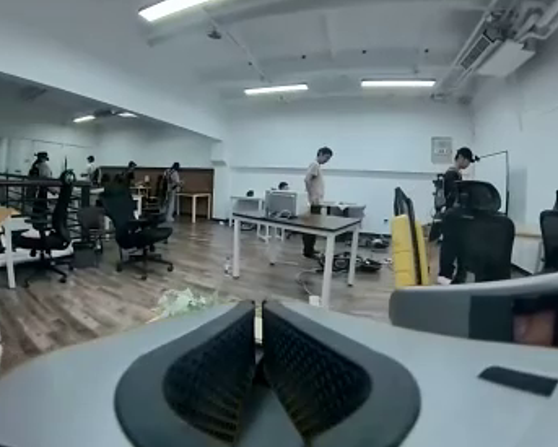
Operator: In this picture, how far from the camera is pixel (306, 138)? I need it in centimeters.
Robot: Roughly 529.8 cm.
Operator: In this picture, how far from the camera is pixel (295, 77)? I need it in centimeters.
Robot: Roughly 421.3 cm.
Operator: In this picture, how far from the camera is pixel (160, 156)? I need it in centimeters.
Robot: Roughly 601.3 cm.
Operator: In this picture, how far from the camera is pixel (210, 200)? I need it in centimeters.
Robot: Roughly 600.7 cm.
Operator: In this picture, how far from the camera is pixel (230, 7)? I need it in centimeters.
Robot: Roughly 237.9 cm.
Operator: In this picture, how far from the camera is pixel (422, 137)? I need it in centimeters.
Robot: Roughly 461.4 cm.
